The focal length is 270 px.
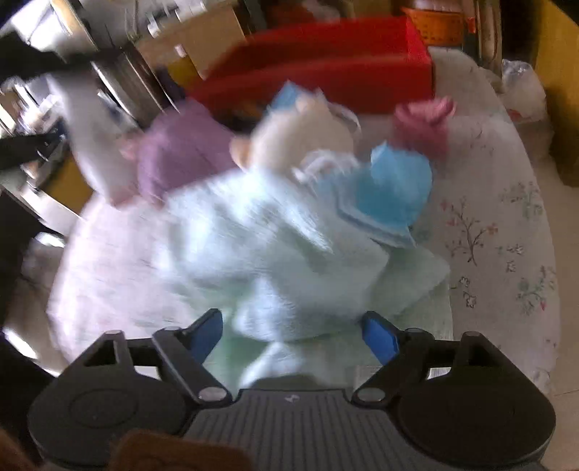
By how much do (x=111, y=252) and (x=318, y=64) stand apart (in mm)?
318

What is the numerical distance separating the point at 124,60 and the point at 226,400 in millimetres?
387

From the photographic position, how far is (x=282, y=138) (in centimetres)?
17.1

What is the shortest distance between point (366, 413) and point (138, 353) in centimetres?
7.3

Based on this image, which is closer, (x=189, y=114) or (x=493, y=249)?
(x=493, y=249)

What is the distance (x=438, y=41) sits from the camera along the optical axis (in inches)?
20.67

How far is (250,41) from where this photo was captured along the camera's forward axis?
13.65 inches

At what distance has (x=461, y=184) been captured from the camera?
19.1cm

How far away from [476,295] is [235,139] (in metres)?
0.214

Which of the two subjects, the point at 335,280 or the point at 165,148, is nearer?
the point at 335,280

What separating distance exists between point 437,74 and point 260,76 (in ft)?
0.784

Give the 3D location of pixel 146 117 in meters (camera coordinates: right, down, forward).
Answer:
(-0.210, -0.194, 0.314)

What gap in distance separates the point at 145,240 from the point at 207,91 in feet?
0.618

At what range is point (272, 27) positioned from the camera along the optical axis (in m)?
0.566

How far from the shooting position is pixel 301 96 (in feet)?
0.669

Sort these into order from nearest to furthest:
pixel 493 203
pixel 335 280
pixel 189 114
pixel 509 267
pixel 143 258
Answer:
pixel 335 280 < pixel 509 267 < pixel 493 203 < pixel 189 114 < pixel 143 258

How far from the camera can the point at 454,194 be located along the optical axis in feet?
0.623

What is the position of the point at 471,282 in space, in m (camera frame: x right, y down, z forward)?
(0.127, 0.021, 0.159)

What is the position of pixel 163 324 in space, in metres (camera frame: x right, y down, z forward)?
(-0.113, 0.064, 0.215)

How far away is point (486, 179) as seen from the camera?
0.185 metres

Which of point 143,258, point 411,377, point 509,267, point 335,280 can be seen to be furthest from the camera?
point 143,258

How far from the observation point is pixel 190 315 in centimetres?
21.0

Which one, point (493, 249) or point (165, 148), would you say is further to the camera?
point (165, 148)
